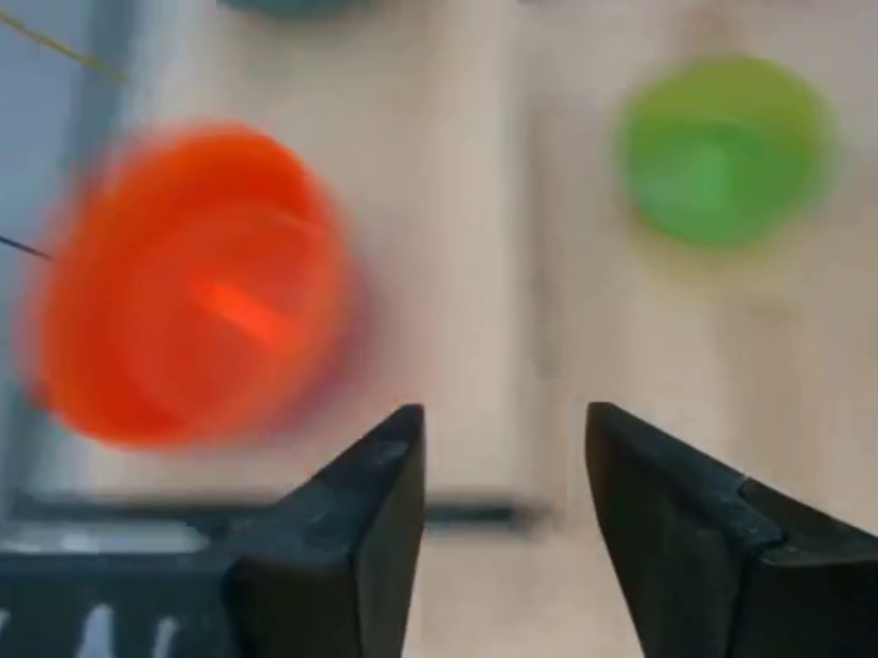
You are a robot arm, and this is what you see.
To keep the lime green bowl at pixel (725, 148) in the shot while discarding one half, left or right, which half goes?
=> left
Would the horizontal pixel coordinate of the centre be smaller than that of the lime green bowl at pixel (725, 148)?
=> yes
